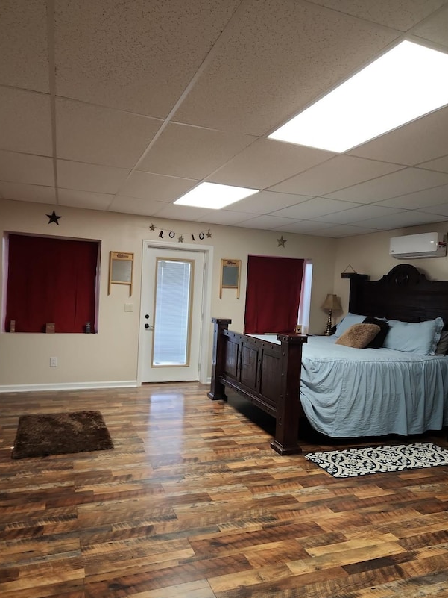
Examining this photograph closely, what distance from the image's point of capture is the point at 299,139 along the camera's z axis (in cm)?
263

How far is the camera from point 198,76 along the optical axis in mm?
1899

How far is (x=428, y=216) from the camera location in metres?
4.75

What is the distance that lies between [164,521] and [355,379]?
219 centimetres

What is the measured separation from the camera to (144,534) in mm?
2412

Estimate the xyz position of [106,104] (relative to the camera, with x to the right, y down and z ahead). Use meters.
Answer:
(-0.62, -1.02, 2.25)

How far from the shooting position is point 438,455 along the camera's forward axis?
3.83m

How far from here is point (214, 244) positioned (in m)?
6.21

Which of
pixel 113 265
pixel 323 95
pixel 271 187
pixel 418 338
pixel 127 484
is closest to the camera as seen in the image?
pixel 323 95

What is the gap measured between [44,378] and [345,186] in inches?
168

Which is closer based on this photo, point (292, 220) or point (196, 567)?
point (196, 567)

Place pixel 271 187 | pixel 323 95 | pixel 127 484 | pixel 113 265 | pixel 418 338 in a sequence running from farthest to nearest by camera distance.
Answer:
1. pixel 113 265
2. pixel 418 338
3. pixel 271 187
4. pixel 127 484
5. pixel 323 95

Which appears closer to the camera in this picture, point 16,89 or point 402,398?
point 16,89

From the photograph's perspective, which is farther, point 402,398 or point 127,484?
point 402,398

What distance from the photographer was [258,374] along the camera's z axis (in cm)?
443

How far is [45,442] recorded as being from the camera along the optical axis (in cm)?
370

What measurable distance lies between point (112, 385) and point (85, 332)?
31.8 inches

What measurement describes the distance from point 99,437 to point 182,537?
5.67 feet

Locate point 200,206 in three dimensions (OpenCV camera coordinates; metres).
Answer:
(-0.27, -1.06, 4.90)

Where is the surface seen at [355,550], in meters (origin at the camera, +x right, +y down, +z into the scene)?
(0.74, 1.41, 2.34)

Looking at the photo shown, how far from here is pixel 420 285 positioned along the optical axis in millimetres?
5160

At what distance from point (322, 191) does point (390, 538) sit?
2761 mm

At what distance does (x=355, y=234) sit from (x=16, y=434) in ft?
16.8
